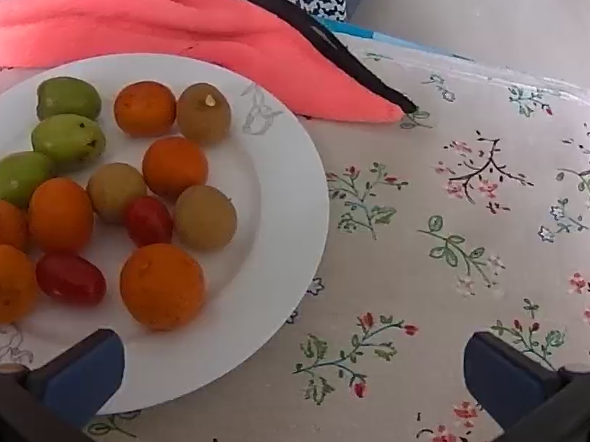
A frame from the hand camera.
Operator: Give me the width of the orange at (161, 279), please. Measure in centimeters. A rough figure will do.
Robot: ~3 centimeters.
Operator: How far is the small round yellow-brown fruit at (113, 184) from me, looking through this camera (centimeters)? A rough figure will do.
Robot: ~22 centimeters.
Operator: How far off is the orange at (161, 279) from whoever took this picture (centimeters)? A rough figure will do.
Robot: ~19 centimeters.
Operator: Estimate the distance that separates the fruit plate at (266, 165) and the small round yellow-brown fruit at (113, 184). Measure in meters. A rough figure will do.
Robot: ~0.07 meters.
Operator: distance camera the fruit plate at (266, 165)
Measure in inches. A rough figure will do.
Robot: ~10 inches.
